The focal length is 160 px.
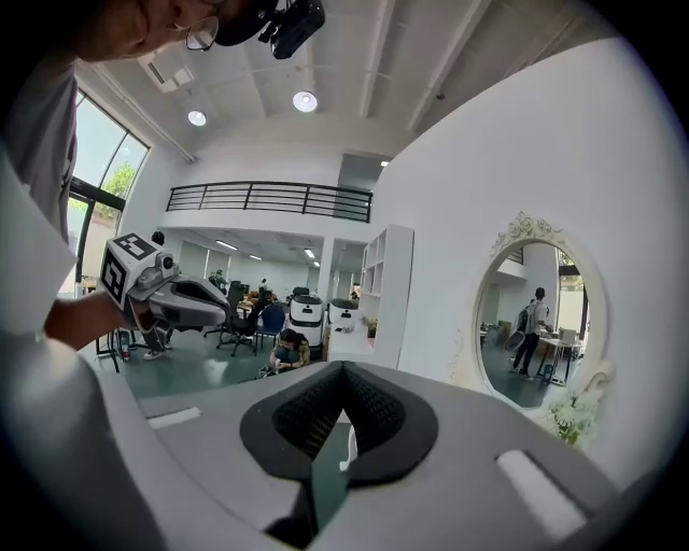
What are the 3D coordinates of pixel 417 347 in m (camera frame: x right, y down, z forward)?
(0.534, 0.508, 1.094)

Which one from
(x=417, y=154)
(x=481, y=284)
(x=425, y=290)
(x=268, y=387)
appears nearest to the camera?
(x=268, y=387)

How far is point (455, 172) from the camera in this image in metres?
0.805

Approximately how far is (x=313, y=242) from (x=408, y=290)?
3.486 meters

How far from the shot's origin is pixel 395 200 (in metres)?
2.025

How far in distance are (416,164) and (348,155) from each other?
384.8 centimetres

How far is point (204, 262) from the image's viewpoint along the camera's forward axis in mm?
6133

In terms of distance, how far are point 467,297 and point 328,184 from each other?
4358 mm

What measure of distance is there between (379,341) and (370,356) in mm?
156

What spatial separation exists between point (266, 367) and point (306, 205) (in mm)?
3549

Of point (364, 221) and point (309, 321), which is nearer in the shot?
point (309, 321)

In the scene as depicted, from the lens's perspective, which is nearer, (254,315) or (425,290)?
(425,290)

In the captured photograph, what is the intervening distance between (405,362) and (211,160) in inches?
273.00

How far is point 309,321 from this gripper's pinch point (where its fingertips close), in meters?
2.731

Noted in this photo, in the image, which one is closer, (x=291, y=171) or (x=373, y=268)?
(x=373, y=268)

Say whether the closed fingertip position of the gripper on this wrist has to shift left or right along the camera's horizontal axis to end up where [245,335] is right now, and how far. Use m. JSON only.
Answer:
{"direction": "left", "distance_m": 1.692}

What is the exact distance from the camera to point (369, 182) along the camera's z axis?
14.652ft

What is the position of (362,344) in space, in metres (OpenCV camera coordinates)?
(0.178, 0.682, 1.591)

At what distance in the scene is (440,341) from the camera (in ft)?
2.706

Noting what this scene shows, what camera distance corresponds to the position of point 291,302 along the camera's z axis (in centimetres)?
279.1

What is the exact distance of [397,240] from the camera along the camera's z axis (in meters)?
1.417

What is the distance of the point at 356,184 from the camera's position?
14.672 ft

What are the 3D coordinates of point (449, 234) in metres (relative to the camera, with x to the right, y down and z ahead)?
(0.638, -0.271, 0.878)

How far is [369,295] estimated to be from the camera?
2054 mm

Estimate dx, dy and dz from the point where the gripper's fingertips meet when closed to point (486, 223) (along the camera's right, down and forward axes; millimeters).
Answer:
(654, -306, 481)

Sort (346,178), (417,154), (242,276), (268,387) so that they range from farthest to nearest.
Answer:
(242,276), (346,178), (417,154), (268,387)

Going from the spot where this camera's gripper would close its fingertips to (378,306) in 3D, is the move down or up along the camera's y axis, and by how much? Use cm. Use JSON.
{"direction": "down", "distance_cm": 27.4}
